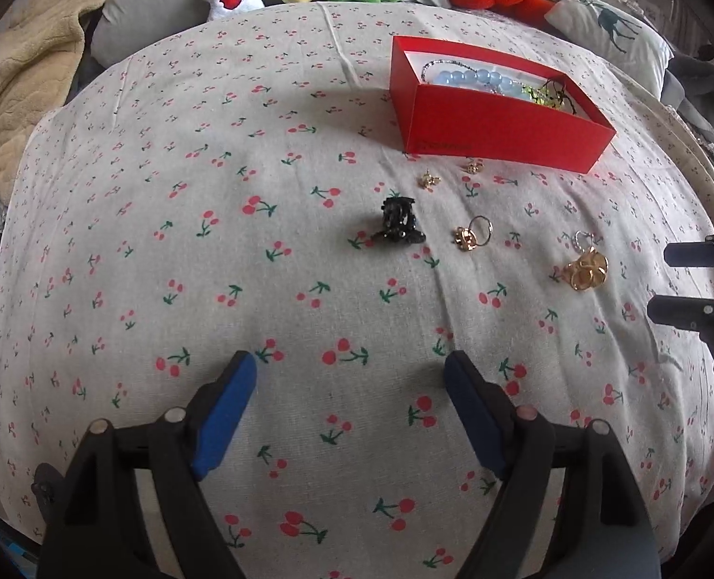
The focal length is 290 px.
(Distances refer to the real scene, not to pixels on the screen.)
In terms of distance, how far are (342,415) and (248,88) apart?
269mm

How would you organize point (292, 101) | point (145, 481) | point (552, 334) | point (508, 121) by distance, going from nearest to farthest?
point (145, 481)
point (552, 334)
point (508, 121)
point (292, 101)

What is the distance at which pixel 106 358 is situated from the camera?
4.21 inches

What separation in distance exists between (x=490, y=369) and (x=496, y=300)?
0.04m

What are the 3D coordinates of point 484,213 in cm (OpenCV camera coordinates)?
(7.5, -4.4, 15.5)

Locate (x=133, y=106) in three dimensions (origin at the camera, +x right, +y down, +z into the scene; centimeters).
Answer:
(-27.4, -22.3, 22.3)

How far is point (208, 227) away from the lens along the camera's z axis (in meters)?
0.14

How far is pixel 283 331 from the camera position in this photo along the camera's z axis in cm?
12.0

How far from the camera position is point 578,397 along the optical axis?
0.339ft

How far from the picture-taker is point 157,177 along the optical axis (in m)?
0.16

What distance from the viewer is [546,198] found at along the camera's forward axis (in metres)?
0.16

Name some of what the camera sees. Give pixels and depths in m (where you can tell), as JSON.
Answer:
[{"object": "deer-print pillow", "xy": [612, 35]}, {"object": "beige blanket", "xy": [24, 77]}, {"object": "black ring", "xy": [397, 218]}, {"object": "red box", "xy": [492, 120], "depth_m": 0.151}, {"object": "gold flower earring", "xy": [586, 271], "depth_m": 0.127}, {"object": "gold ring", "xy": [472, 234]}]

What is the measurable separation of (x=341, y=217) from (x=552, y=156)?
179 millimetres

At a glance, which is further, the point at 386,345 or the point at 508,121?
the point at 508,121

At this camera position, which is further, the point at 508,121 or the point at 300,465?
the point at 508,121

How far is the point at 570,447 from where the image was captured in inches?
2.23

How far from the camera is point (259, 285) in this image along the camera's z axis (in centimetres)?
12.8

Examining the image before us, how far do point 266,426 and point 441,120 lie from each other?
0.19 m
